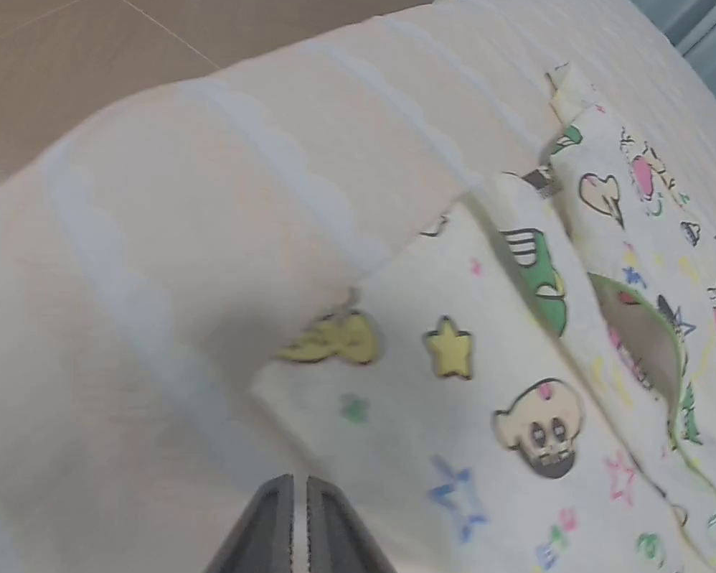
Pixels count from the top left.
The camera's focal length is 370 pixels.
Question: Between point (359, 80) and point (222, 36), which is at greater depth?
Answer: point (222, 36)

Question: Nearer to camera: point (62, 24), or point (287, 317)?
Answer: point (287, 317)

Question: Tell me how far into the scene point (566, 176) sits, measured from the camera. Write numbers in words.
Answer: nineteen centimetres

